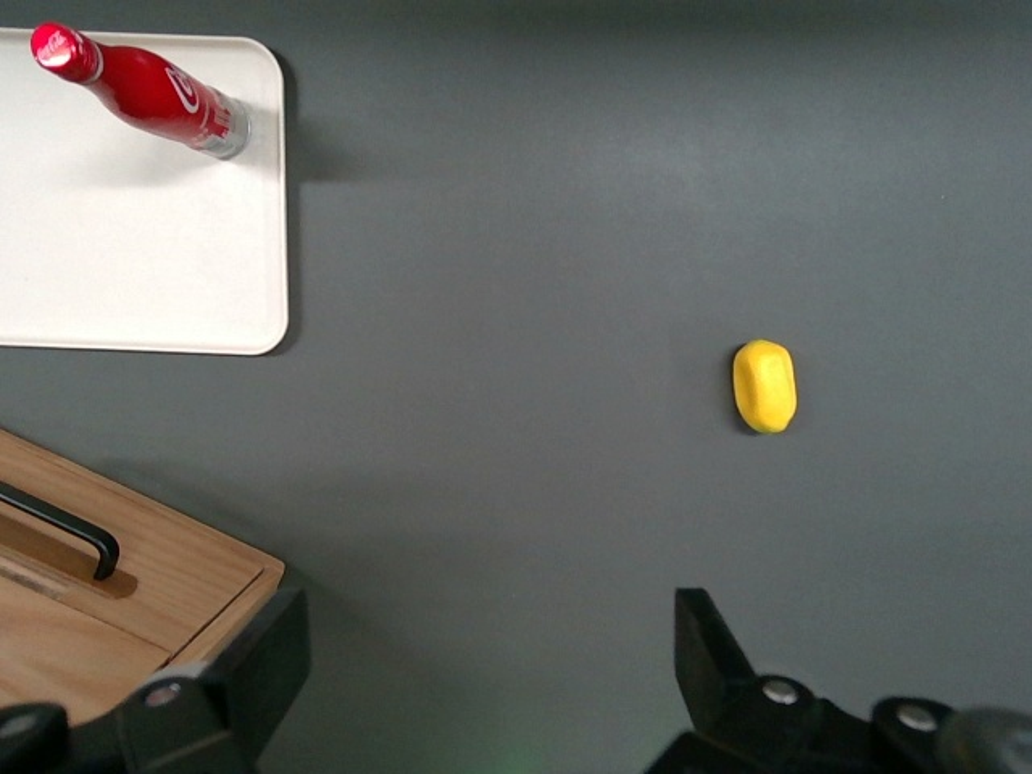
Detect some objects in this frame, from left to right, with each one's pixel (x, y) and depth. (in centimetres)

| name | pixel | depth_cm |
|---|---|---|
| white tray | [115, 236] | 54.9 |
| red bottle | [137, 86] | 39.7 |
| wooden drawer box | [179, 589] | 49.4 |
| yellow block | [763, 370] | 52.3 |

